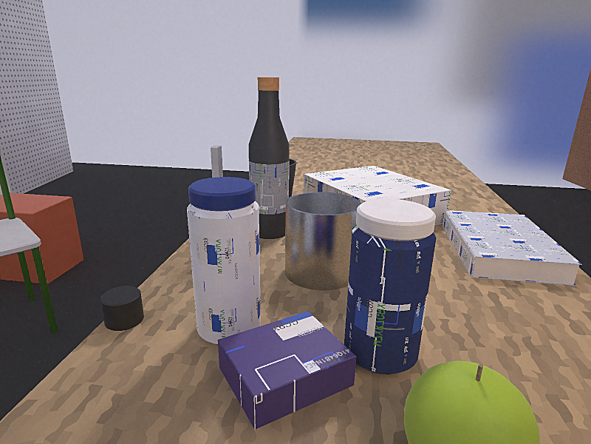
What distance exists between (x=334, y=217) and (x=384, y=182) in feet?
0.968

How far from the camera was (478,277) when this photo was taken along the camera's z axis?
0.503 m

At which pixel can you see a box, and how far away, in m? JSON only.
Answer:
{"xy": [284, 367], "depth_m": 0.301}

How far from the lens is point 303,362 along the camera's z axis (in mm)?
307

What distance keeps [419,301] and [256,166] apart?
0.333m

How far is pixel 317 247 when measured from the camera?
449mm

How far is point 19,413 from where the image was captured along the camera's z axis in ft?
0.968

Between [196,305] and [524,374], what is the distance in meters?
0.293

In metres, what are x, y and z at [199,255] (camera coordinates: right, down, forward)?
(-0.081, 0.028, 0.338)

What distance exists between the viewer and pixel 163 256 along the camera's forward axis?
103.75 inches

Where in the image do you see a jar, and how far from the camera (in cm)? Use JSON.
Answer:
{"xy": [388, 283], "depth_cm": 30.3}

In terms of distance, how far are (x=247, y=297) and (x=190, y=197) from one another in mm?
101

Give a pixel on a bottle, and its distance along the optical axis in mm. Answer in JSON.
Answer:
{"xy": [270, 160], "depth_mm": 566}

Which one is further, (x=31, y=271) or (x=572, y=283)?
(x=31, y=271)

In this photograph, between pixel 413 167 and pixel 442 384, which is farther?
pixel 413 167

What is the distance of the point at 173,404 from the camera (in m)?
0.305

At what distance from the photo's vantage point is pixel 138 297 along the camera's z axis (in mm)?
393

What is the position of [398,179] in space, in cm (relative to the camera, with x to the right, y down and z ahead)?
(18.6, -7.7, 72.3)

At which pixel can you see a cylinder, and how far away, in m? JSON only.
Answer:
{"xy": [122, 308], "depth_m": 0.381}

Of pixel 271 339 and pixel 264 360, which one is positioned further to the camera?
pixel 271 339

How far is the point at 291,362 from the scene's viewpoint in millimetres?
306
